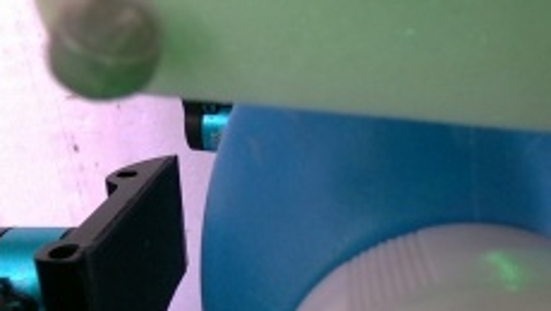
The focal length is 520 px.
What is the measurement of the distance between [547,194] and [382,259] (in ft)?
0.089

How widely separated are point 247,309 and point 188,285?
28.2 cm

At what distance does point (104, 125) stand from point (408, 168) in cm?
28.1

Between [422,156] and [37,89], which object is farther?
[37,89]

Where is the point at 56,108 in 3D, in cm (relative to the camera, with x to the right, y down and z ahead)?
(-13.1, -2.8, 32.7)

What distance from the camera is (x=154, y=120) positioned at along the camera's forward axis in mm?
324

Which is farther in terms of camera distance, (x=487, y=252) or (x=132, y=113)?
(x=132, y=113)

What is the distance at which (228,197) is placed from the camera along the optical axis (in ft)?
0.279

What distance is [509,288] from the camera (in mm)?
60

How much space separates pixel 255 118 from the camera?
0.086m

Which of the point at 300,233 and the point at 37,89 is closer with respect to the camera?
the point at 300,233

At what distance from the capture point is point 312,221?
77 millimetres

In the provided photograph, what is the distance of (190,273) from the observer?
34.8 cm

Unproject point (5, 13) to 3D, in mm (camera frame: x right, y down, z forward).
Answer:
(-154, -81, 316)

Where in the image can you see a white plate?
[485,15]

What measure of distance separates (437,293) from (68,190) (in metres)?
0.316

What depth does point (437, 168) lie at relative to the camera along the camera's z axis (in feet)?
0.244

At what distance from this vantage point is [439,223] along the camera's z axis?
73 millimetres
